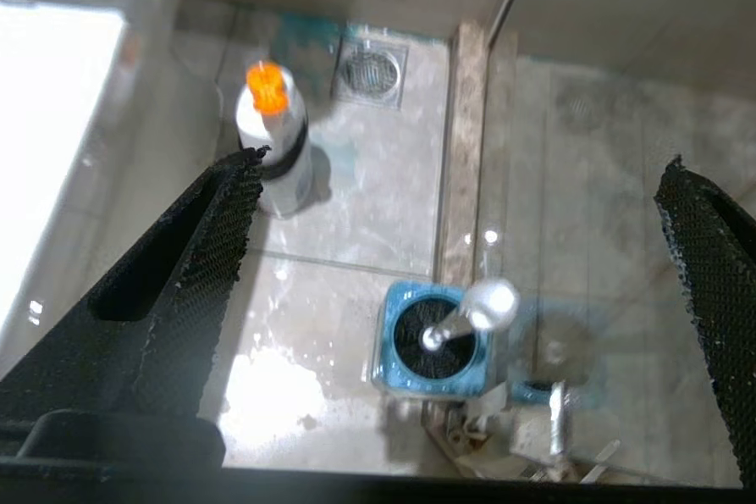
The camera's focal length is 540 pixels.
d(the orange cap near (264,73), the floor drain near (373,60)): 34.3cm
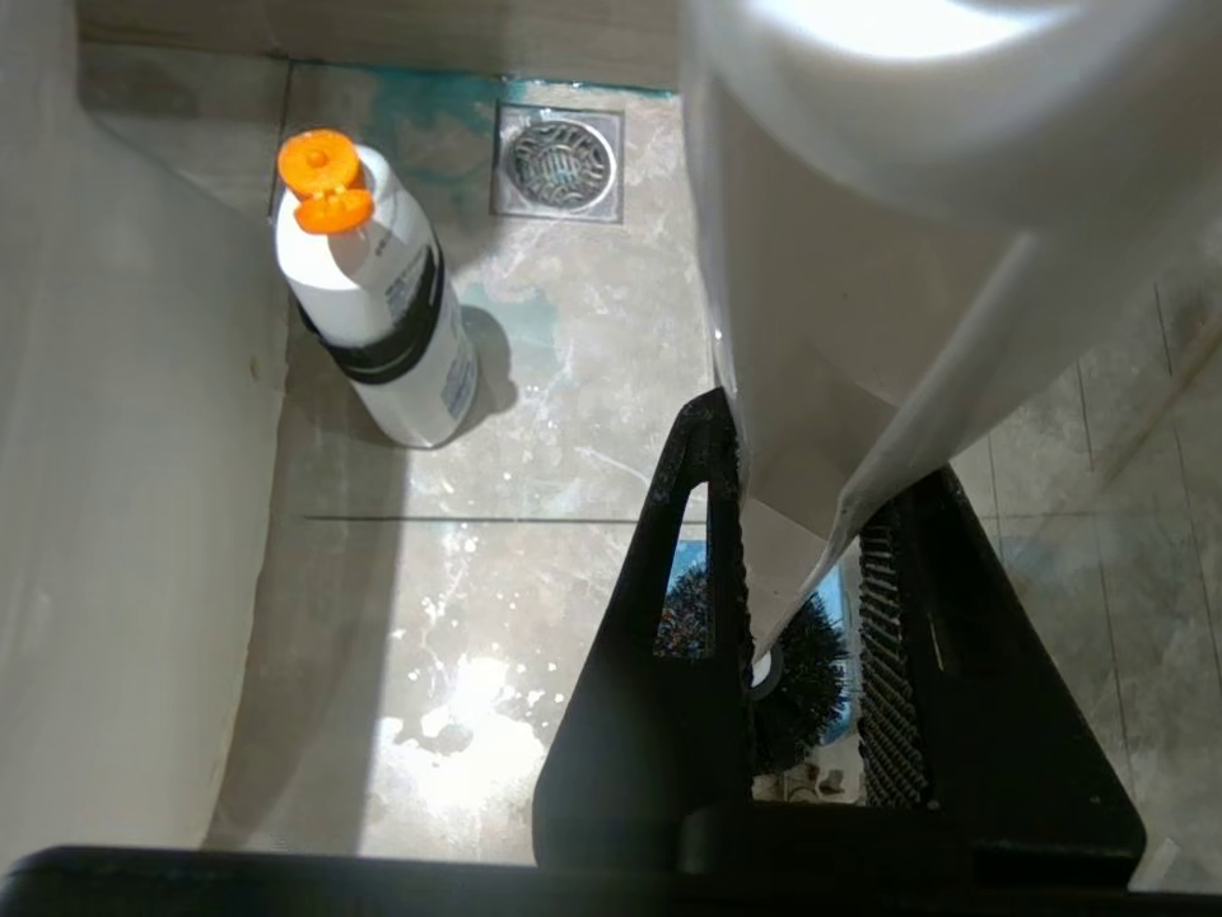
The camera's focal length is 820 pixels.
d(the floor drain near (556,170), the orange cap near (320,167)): 33.3cm
